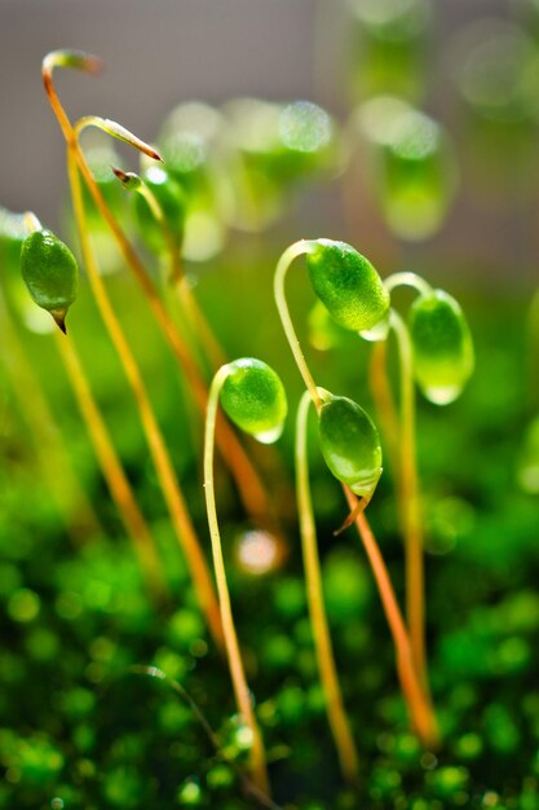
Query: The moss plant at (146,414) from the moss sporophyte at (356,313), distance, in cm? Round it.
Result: The distance is about 1cm.
